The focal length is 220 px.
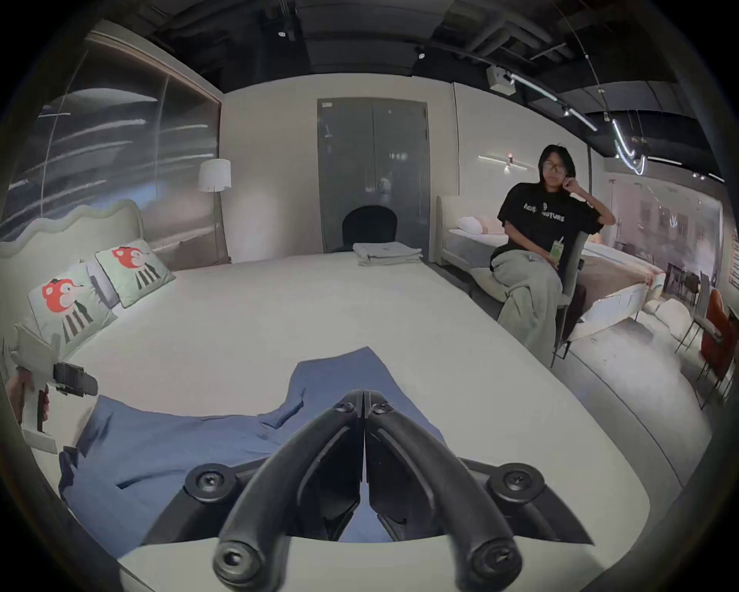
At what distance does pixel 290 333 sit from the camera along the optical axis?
0.47 metres

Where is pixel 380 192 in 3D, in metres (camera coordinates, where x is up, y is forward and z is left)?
(1.356, 2.627, -0.143)

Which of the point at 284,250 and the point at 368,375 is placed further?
the point at 284,250

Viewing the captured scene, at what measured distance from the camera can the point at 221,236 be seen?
2404 millimetres

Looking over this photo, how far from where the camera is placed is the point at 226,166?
164.7 cm

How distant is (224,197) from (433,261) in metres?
3.09

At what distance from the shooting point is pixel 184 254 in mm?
1683

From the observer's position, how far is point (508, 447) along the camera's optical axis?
20.1 cm

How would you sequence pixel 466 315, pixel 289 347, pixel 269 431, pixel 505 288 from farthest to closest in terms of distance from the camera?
pixel 505 288 → pixel 466 315 → pixel 289 347 → pixel 269 431

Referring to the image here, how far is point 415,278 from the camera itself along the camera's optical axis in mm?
813

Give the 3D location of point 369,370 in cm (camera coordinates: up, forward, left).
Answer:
(-12.1, 35.1, 0.0)

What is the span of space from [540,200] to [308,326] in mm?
1260

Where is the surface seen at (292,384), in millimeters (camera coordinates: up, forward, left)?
(-136, 314, 121)

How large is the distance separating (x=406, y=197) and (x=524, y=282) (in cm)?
239.9

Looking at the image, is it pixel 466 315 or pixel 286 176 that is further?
pixel 286 176

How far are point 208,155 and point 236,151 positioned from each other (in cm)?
39.8

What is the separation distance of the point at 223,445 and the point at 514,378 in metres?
0.47

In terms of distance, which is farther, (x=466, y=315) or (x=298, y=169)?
(x=298, y=169)

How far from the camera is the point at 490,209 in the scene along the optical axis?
262.0 cm

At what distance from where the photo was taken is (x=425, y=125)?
2297 mm

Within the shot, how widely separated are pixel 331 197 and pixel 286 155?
83.4 cm

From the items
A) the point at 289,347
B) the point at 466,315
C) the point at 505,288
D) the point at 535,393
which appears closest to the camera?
the point at 535,393

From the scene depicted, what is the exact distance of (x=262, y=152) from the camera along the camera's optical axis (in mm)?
2203
